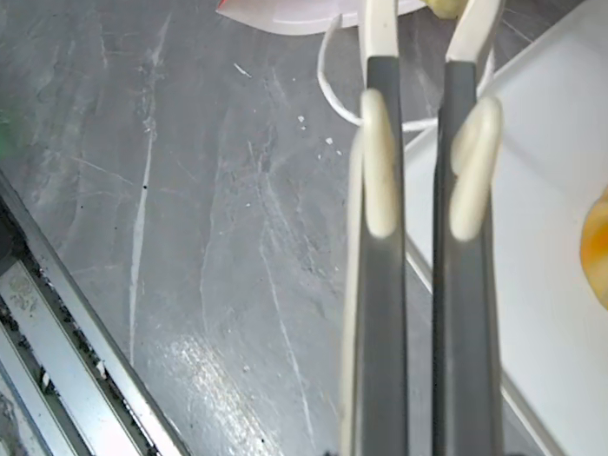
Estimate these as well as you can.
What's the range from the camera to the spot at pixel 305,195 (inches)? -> roughly 15.5in
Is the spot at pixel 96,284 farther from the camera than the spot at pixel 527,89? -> yes
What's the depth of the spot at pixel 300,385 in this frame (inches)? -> roughly 14.3in
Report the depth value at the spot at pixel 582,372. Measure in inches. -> roughly 12.2in
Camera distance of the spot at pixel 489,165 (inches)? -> roughly 3.6in
